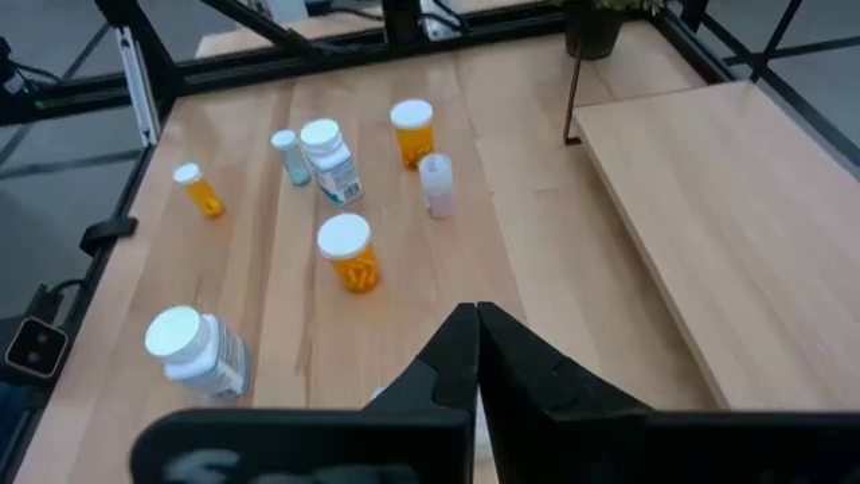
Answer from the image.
**Which direction, left or right from the camera's perspective, does the white cap at x=344, y=230 travel if someone pushes it directly away from the bottle at x=195, y=344?**
Right

**To decrease the gap between the white cap at x=344, y=230 and the bottle at x=195, y=344 by moving only the white cap at x=344, y=230, do I sweep it left or right in the image?**
Left

